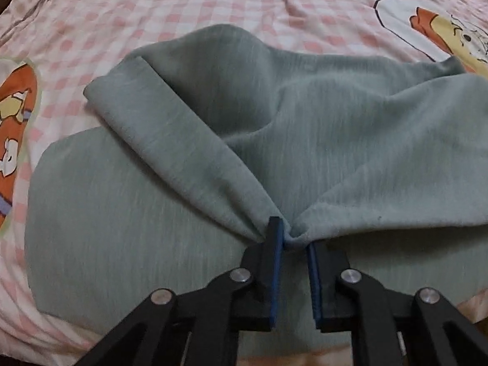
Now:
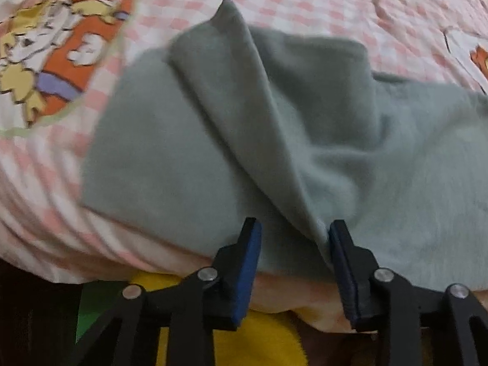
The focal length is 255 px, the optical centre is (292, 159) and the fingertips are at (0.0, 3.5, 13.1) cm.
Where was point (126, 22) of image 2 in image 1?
[29, 122]
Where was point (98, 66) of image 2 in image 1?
[16, 174]
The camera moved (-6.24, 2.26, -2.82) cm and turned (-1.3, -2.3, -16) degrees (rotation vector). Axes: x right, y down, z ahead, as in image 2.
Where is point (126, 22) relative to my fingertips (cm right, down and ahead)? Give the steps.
In image 1: (29, 122)
Lens distortion: too large to triangulate
Depth ≈ 16.4 cm
Right of the camera ≈ -14.6 cm
Down from the camera ≈ -12.0 cm
From the fingertips = (right, down, depth) − fingertips = (-14.6, -12.0, 16.4) − (0.0, 3.5, 13.1) = (-14.6, -15.5, 3.3) cm
Between the fingers? no
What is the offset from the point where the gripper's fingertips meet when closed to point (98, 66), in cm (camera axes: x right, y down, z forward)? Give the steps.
In image 1: (16, 174)
Lens distortion: too large to triangulate
Depth ≈ 14.7 cm
Right of the camera ≈ -15.3 cm
Down from the camera ≈ -7.3 cm
From the fingertips = (right, down, depth) − fingertips = (-15.3, -7.3, 14.7) − (0.0, 3.5, 13.1) = (-15.3, -10.8, 1.6) cm
Between the fingers? no
